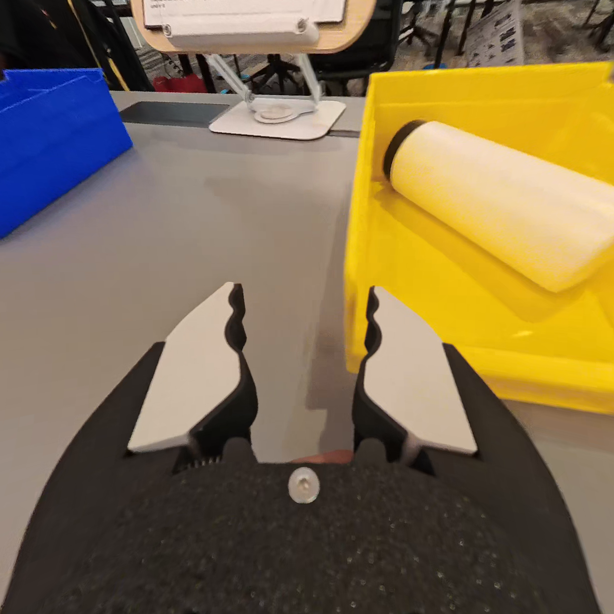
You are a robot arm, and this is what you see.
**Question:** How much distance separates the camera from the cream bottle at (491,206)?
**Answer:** approximately 20.5 centimetres

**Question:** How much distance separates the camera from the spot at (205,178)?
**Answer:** approximately 37.7 centimetres

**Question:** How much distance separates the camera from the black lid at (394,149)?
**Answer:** approximately 26.8 centimetres

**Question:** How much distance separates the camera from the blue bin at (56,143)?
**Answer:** approximately 35.4 centimetres

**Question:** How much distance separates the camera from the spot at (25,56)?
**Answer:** approximately 85.8 centimetres

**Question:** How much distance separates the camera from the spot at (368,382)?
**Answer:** approximately 7.5 centimetres

